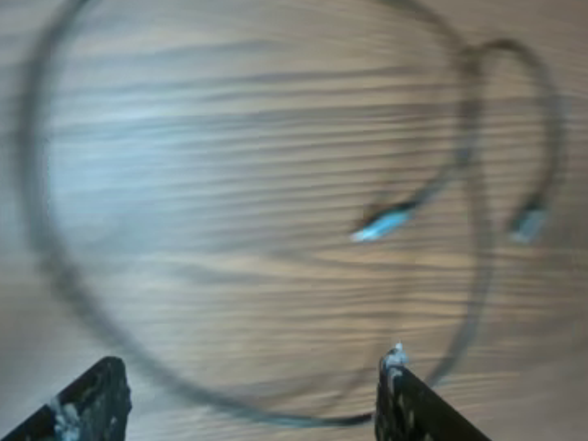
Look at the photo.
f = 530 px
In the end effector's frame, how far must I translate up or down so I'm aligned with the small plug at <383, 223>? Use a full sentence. For the arm to point straight at the small plug at <383, 223>, its up/down shift in the gripper frame is 8.6 centimeters down.
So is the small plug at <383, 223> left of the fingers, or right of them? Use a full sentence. From the hand's current position, the small plug at <383, 223> is to the right.
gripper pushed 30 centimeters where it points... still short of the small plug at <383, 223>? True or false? false
